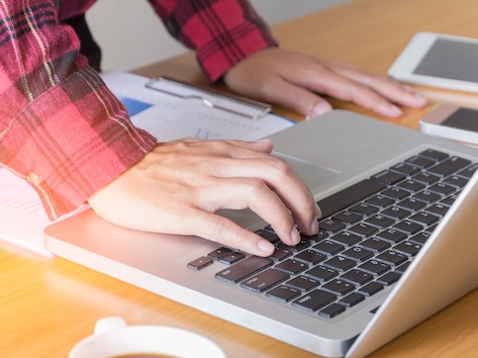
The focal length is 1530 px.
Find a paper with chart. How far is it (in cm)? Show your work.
Location: (185, 113)
Edge pixels: (102, 77), (288, 127)
Size in pixels = √((288 − 102)² + (127 − 77)²) = 193 px
Actual size ≈ 17.4 cm
Depth = focal length × actual size ÷ size in pixels = 1530 × 17.4 ÷ 193 = 137.9 cm
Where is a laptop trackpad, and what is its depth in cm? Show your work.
Location: (306, 175)
Edge pixels: (232, 220), (324, 166)
Size in pixels = √((324 − 232)² + (220 − 166)²) = 107 px
Actual size ≈ 8.5 cm
Depth = focal length × actual size ÷ size in pixels = 1530 × 8.5 ÷ 107 = 121.5 cm
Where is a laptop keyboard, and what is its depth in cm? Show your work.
Location: (353, 238)
Edge pixels: (250, 292), (476, 167)
Size in pixels = √((476 − 250)² + (292 − 167)²) = 258 px
Actual size ≈ 18.4 cm
Depth = focal length × actual size ÷ size in pixels = 1530 × 18.4 ÷ 258 = 109.1 cm
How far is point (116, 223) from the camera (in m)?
1.142
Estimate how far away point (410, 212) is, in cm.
114.3
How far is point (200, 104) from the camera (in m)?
1.423
